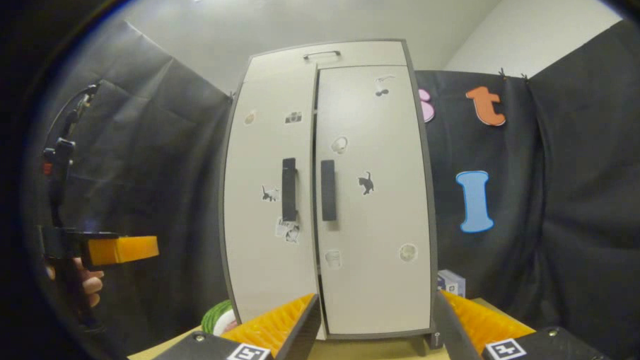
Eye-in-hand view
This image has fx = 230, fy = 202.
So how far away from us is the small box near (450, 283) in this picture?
It's roughly 481 millimeters from the lens.
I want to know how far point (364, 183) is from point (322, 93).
313 millimeters
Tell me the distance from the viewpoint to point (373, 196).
Estimated at 496 millimeters.
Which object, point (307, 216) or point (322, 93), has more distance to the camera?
I think point (322, 93).
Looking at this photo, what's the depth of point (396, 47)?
Estimated at 578 millimeters.
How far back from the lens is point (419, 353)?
400 millimeters or so.
